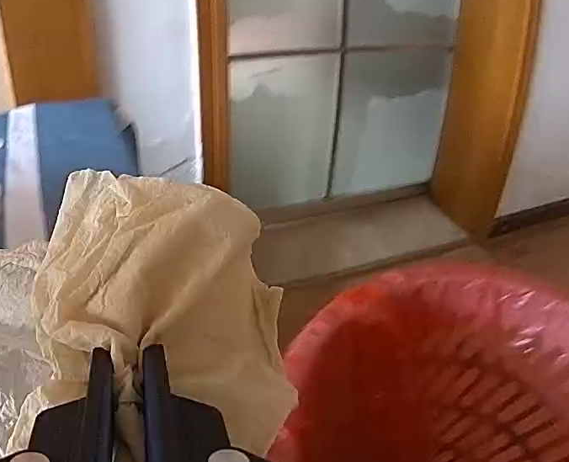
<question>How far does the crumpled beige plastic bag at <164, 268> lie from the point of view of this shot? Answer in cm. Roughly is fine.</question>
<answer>~12 centimeters</answer>
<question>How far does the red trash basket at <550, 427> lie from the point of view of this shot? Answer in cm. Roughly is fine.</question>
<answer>~35 centimeters</answer>
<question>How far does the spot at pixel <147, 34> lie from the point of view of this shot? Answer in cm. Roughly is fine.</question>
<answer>~90 centimeters</answer>
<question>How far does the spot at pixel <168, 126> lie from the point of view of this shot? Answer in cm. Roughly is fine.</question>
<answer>~102 centimeters</answer>
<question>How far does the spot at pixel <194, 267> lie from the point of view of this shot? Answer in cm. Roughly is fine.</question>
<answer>~13 centimeters</answer>
